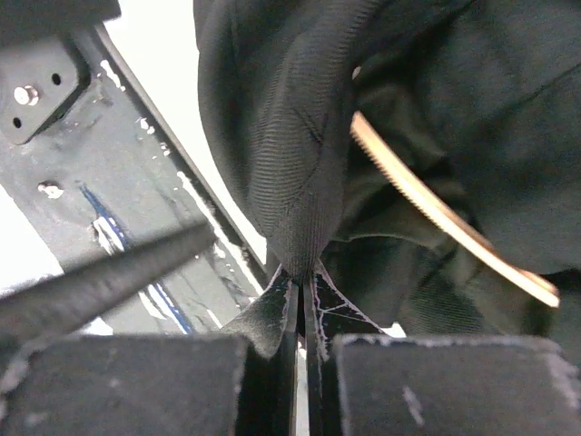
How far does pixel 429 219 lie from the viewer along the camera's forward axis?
0.165 meters

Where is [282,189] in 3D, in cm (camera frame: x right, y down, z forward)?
(-0.2, -0.8, 11.4)

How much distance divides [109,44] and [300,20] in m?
0.115

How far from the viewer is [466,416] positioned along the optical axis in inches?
1.17

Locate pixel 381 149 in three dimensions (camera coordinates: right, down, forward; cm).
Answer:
(3.6, -2.7, 15.5)

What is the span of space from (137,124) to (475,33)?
0.166 meters

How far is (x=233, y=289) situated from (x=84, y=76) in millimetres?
138

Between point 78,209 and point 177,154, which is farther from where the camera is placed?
point 78,209

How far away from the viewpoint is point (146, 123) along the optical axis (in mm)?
210

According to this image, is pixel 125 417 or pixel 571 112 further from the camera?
pixel 571 112

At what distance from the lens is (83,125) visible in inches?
8.74

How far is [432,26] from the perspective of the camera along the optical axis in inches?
5.63

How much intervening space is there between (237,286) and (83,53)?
0.149m

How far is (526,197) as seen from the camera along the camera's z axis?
0.138 m

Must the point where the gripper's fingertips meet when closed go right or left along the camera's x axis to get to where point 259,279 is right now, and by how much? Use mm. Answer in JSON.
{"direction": "left", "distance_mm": 21}

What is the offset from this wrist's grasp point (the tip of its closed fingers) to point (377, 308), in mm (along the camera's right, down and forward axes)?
(34, 23, 23)

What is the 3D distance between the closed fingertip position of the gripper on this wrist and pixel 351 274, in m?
0.036

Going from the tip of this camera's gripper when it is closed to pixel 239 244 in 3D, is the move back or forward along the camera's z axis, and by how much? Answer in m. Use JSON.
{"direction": "forward", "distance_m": 0.066}

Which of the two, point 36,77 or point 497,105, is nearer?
point 497,105

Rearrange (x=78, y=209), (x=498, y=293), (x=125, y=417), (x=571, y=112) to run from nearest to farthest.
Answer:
(x=125, y=417), (x=571, y=112), (x=498, y=293), (x=78, y=209)

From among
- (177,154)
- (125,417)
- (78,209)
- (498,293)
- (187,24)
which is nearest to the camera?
(125,417)

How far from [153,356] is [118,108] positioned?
20.8 centimetres

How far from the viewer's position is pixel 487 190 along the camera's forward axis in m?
0.148

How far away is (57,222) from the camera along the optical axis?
24.6 cm

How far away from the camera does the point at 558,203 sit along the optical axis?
0.427 ft

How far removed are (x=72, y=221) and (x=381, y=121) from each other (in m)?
0.193

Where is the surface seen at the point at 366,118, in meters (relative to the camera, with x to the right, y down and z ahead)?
(0.032, -0.041, 0.163)
